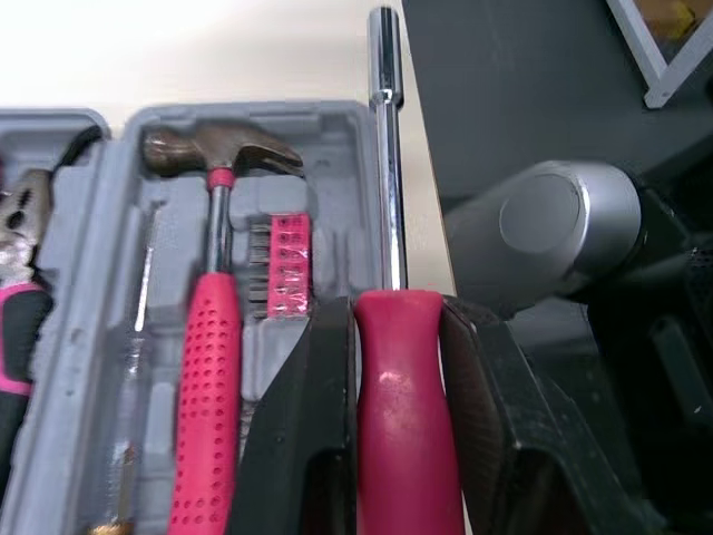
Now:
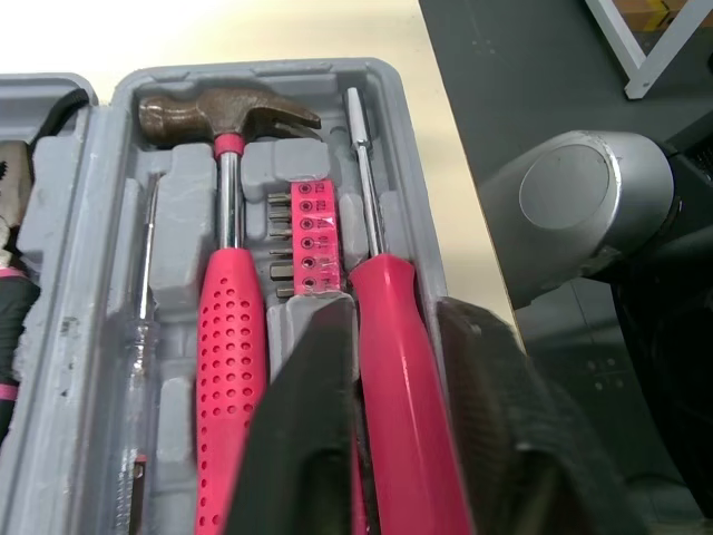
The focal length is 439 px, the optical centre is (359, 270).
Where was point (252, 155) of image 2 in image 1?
[240, 189]
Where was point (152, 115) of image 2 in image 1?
[155, 149]
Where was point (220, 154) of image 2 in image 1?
[212, 187]
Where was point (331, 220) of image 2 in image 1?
[303, 251]
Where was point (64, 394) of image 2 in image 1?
[69, 393]
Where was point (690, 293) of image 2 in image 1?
[643, 323]
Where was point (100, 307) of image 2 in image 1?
[103, 320]
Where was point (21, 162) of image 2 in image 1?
[43, 188]
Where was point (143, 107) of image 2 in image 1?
[148, 142]
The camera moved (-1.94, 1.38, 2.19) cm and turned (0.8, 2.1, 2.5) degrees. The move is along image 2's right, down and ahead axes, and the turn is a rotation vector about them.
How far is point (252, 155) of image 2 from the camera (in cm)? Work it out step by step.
In image 1: (240, 189)
Lens distortion: small
With the camera's turn undone = (240, 189) rotated by (-0.8, -2.1, -2.5) degrees = (220, 200)
Shift in y = 200 − 155 = 45 px
Pixels from centre = 200 − 270 = -70 px
Depth = (focal length × move down − pixels from centre × move ahead) / shift = (439 × 1.38 − (-70) × 2.19) / 45 = (605.82 − (-153.3)) / 45 = 759.12 / 45 = 16.9 cm
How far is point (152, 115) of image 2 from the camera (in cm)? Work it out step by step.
In image 1: (155, 149)
Lens distortion: small
With the camera's turn undone = (155, 149) rotated by (-0.8, -2.1, -2.5) degrees = (131, 163)
Shift in y = 163 − 115 = 48 px
Pixels from centre = 163 − 270 = -107 px
Depth = (focal length × move down − pixels from centre × move ahead) / shift = (439 × 1.38 − (-107) × 2.19) / 48 = (605.82 − (-234.33)) / 48 = 840.15 / 48 = 17.5 cm
